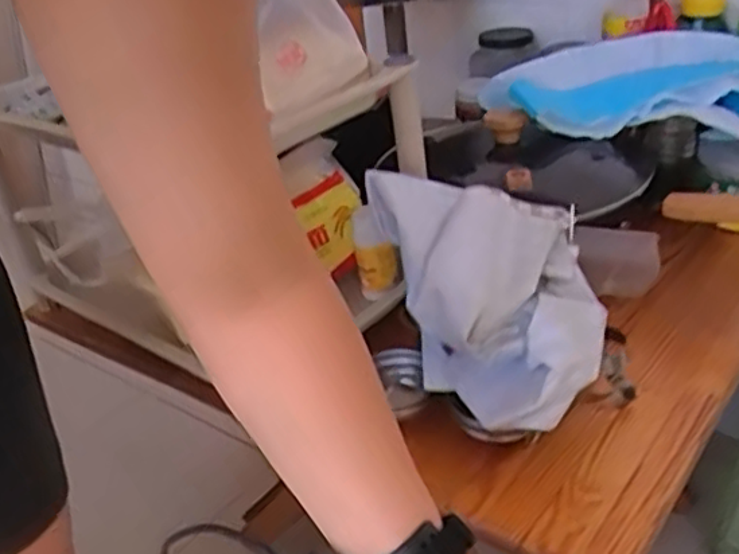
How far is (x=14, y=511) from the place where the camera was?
0.540 meters

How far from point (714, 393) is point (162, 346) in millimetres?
510

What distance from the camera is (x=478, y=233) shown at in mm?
632

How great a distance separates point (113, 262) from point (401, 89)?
0.410m

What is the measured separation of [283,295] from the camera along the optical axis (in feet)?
1.236

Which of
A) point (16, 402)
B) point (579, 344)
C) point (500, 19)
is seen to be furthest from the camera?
point (500, 19)

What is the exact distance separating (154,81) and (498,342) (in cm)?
40.8

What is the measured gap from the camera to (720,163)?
2.957ft

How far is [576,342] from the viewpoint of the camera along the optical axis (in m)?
0.631

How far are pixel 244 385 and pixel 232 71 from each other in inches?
6.61

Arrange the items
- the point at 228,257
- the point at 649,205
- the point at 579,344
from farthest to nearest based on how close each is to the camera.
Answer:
the point at 649,205
the point at 579,344
the point at 228,257

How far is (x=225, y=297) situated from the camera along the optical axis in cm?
36.8

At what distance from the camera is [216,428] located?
141.4 cm

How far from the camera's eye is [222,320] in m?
0.379

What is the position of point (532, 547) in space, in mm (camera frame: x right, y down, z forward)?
(120, 199, 569)

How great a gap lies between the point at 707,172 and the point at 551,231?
1.194ft

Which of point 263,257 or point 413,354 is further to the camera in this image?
point 413,354

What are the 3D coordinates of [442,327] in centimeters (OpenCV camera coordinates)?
(5.7, 4.0, 60.9)

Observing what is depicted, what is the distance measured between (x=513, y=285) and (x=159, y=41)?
1.311ft

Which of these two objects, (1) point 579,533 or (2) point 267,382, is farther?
(1) point 579,533

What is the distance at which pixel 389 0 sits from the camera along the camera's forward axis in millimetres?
1121

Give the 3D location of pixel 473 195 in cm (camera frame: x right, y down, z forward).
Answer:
(8.7, -6.8, 65.0)
